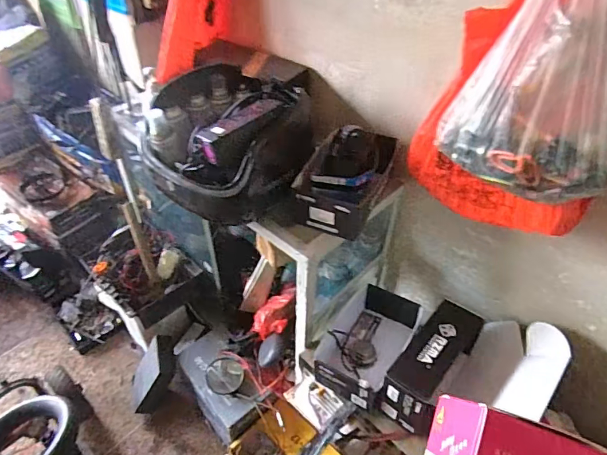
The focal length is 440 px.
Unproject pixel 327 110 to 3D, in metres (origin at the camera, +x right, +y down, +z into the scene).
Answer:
(0.058, -0.284, 1.075)

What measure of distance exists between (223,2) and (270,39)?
0.499ft

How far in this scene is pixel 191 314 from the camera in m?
1.511

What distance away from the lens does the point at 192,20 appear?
110.0 cm

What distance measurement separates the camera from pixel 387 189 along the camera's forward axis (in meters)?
1.019

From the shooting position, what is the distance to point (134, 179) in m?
1.395

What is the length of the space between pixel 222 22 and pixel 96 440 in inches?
51.49

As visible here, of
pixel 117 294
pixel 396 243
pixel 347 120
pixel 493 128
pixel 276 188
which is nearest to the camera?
pixel 493 128

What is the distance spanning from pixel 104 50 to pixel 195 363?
94.3 cm

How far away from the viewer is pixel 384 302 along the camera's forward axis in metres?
1.170

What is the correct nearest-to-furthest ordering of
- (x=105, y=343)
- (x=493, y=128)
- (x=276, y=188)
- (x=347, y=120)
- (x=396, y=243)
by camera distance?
(x=493, y=128) → (x=276, y=188) → (x=347, y=120) → (x=396, y=243) → (x=105, y=343)

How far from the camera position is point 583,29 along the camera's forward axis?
0.575 m

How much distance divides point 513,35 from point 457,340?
0.602m

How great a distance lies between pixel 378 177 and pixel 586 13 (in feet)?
1.465

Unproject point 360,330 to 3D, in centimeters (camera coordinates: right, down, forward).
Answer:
(14.7, 26.6, 115.3)

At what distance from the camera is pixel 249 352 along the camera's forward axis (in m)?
1.332

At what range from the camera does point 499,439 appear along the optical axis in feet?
0.853

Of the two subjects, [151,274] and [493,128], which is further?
[151,274]

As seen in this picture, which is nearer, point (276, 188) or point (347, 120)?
point (276, 188)

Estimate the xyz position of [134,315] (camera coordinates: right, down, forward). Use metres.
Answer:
(-0.510, 0.266, 1.311)

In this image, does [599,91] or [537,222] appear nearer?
[599,91]

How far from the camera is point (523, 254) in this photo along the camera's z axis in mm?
953

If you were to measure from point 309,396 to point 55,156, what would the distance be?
134.8 cm
